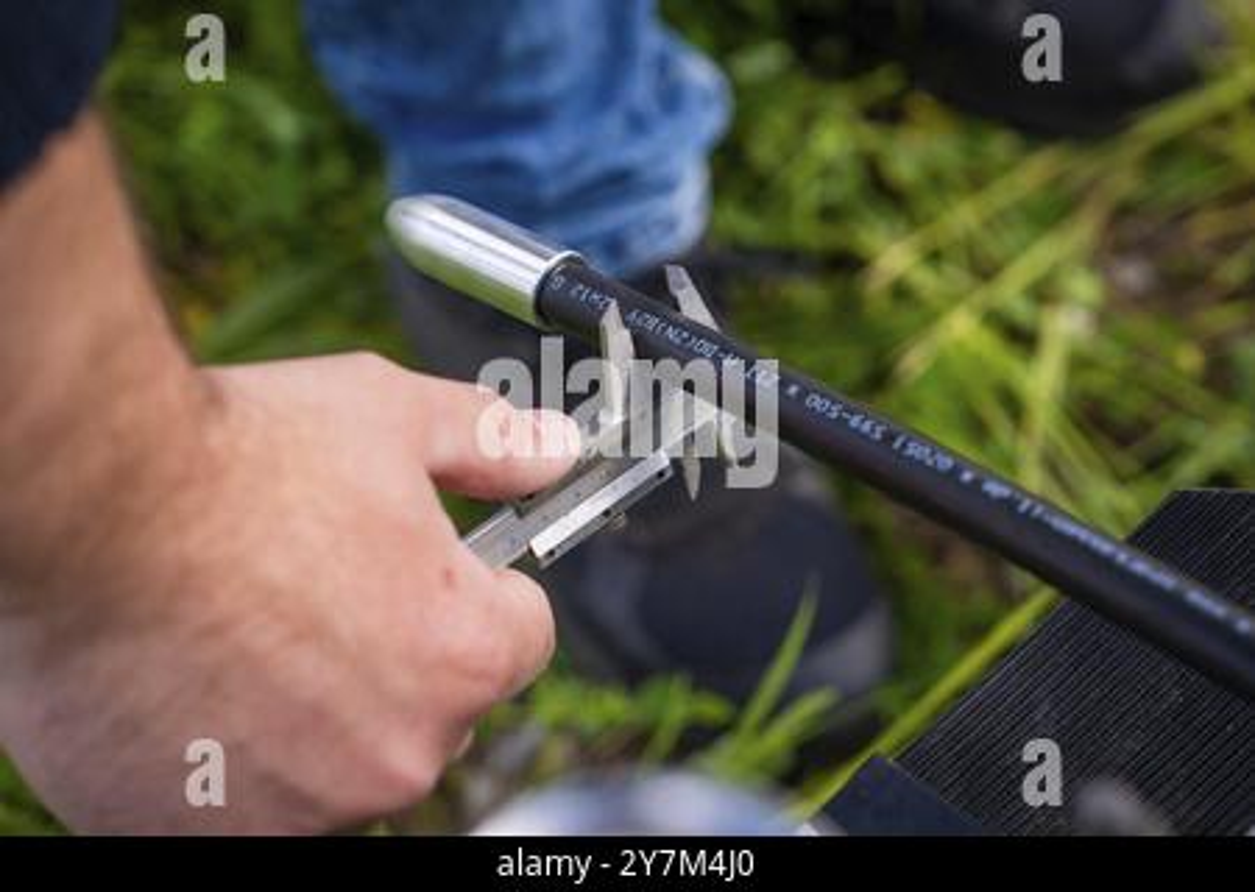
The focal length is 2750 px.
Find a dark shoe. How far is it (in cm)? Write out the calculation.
Pixel: (690, 556)
Endpoints: (394, 277), (868, 706)
Size in the image = √((868 - 394)² + (706 - 277)²) = 639 px
Physical size ≈ 26.0 cm
Depth = focal length · physical size / size in the image = 2750 · 26.0 / 639 = 111.9 cm
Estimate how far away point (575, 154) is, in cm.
107.7
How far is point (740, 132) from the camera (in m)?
1.274
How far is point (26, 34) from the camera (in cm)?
62.1
